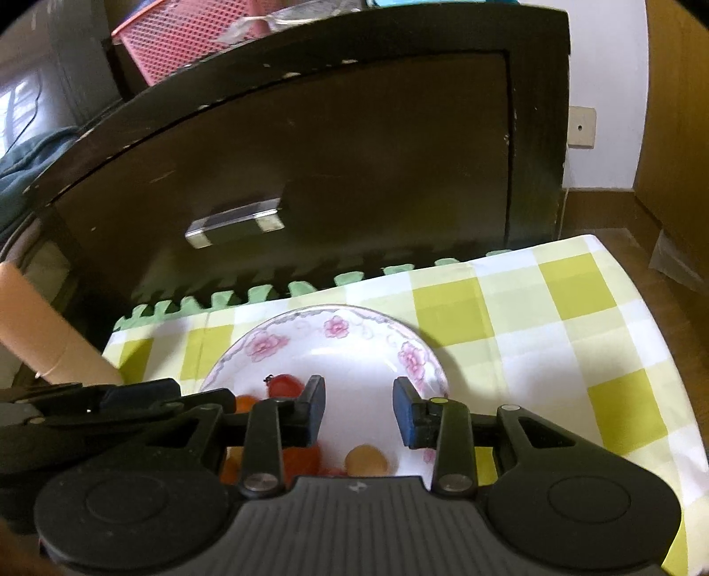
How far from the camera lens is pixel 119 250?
0.294m

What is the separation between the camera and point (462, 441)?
0.073 meters

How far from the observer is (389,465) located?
7.43 inches

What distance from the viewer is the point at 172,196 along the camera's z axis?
0.246 metres

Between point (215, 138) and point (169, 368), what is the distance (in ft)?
0.726

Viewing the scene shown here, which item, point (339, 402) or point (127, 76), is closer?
point (339, 402)

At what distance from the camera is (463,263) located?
0.275 metres

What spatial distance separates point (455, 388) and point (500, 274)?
10.7 cm

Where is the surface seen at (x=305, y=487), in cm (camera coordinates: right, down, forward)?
(-1.0, 3.4, 5.5)

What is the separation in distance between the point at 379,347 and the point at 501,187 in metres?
0.157

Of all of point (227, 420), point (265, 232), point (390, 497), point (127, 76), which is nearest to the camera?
point (390, 497)

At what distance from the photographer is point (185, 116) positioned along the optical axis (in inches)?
7.49

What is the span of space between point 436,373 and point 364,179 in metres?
0.150

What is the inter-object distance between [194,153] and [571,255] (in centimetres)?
32.6

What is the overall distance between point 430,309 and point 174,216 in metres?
0.243

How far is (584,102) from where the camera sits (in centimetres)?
45.8

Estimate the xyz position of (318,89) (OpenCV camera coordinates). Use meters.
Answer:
(-0.026, -0.144, 0.182)

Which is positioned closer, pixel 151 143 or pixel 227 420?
pixel 227 420

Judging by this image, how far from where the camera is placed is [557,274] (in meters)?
0.241

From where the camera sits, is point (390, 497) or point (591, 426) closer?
point (390, 497)

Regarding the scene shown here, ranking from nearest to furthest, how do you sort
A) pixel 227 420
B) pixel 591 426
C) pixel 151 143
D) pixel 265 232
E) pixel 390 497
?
1. pixel 390 497
2. pixel 227 420
3. pixel 591 426
4. pixel 151 143
5. pixel 265 232

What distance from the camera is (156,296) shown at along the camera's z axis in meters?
0.349

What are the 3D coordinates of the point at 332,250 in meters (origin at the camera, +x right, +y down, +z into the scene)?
(-0.022, -0.051, 0.291)
